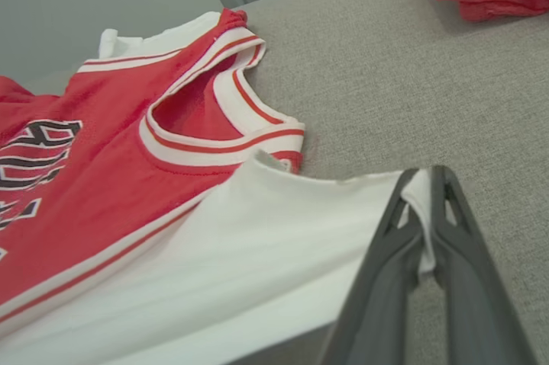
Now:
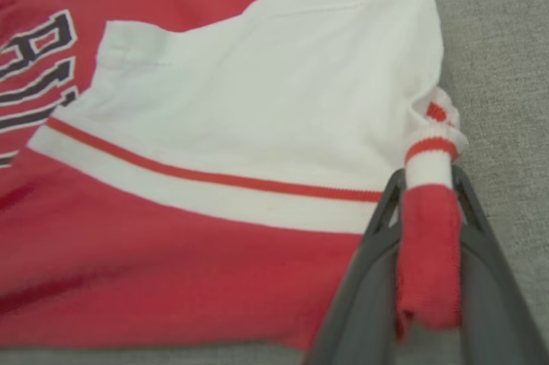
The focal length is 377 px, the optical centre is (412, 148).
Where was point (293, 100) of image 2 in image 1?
[220, 148]
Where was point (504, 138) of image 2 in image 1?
[355, 147]
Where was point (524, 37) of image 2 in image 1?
[372, 87]
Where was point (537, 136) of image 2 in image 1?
[374, 142]
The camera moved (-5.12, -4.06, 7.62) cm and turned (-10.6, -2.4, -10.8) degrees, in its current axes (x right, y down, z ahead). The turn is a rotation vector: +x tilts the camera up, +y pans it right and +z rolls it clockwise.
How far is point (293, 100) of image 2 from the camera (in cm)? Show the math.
Same point in image 1: (220, 148)
Lens distortion: small
With the camera's turn undone = (220, 148) rotated by (10.6, 2.4, 10.8) degrees = (245, 43)
Disparity in y = 43 − 100 = -57 px
Pixels from centre = 43 − 148 = -105 px
Depth = (focal length × move down − pixels from centre × move ahead) / disparity = (377 × (-4.06) − (-105) × 7.62) / (-57) = (-1530.62 − (-800.1)) / (-57) = -730.52 / (-57) = 12.8 cm
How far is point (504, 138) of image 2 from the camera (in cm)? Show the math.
Same point in image 1: (355, 147)
Lens distortion: small
With the camera's turn undone = (355, 147) rotated by (10.6, 2.4, 10.8) degrees = (378, 68)
Disparity in x = 378 − 504 = -126 px
Pixels from centre = 378 − 412 = -34 px
Depth = (focal length × move right − pixels from centre × move ahead) / disparity = (377 × (-5.12) − (-34) × 7.62) / (-126) = (-1930.24 − (-259.08)) / (-126) = -1671.16 / (-126) = 13.3 cm
